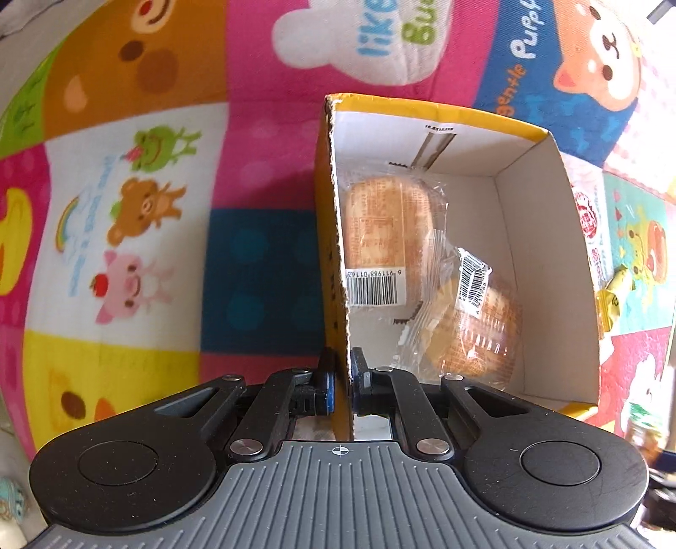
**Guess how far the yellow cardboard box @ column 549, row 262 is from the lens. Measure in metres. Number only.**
0.175

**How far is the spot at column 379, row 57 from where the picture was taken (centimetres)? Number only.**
19.0

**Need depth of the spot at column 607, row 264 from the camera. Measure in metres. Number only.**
0.250

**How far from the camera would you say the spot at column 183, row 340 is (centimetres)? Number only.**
18.4

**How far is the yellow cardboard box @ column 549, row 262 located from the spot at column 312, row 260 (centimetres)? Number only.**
15.9

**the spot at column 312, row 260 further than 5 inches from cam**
Yes.

